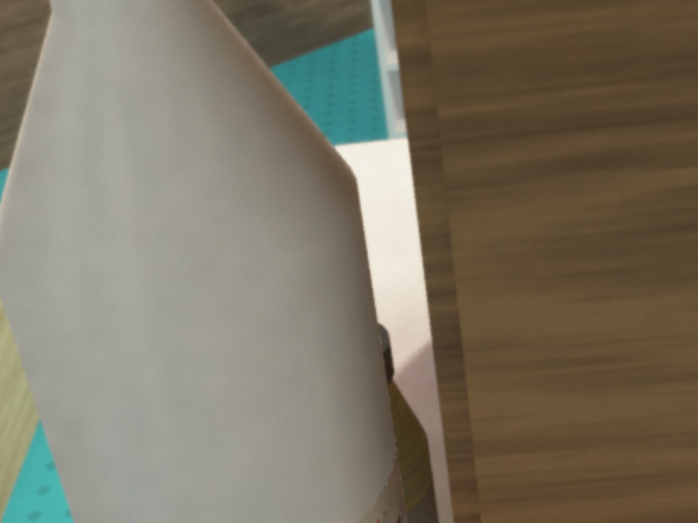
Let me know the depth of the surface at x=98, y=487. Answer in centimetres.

29.0

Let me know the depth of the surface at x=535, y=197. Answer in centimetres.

25.2

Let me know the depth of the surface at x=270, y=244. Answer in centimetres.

26.2

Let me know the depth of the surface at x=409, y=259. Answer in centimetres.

71.6

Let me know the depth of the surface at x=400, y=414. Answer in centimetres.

40.2

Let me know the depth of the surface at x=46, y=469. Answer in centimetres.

196.9

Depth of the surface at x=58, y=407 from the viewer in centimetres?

28.3

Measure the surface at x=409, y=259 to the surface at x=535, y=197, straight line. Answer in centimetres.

46.5

